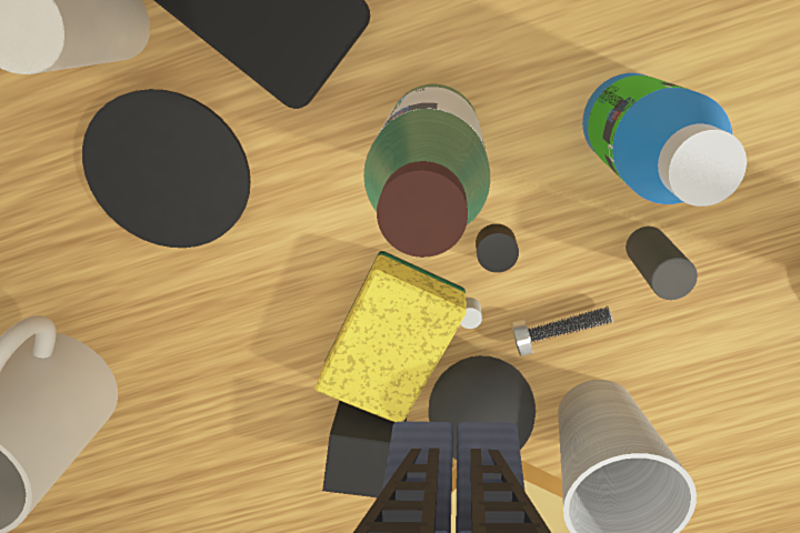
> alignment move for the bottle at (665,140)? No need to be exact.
right by 8 cm, up by 2 cm
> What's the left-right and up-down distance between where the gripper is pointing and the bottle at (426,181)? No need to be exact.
left by 1 cm, up by 2 cm
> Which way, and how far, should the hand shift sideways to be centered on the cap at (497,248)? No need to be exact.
right by 2 cm
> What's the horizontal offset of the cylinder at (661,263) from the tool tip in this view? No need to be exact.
right by 11 cm
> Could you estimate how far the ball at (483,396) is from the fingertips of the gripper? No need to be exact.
about 24 cm
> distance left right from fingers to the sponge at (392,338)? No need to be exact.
left by 4 cm
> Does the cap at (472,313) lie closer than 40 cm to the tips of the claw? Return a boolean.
true
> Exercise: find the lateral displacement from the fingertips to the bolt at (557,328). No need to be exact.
right by 6 cm
